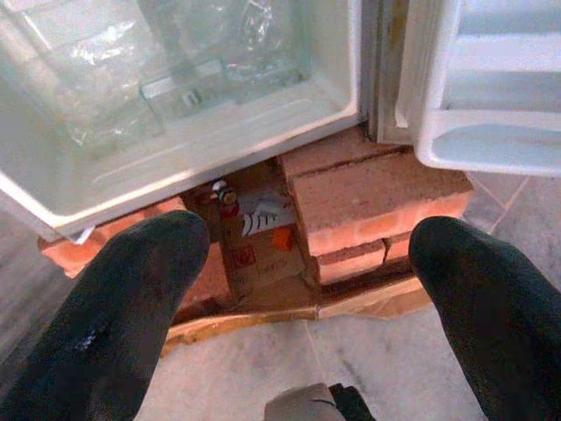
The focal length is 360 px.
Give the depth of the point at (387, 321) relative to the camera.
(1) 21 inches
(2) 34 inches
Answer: (1)
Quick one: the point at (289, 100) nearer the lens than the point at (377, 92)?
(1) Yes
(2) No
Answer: (2)
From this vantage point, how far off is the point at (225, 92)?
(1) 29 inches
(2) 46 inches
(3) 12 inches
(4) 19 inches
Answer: (4)
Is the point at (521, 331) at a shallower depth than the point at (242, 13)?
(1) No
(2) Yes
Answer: (2)
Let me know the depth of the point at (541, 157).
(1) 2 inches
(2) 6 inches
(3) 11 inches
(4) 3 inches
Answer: (3)
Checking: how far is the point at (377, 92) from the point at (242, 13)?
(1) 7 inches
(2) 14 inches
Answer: (1)
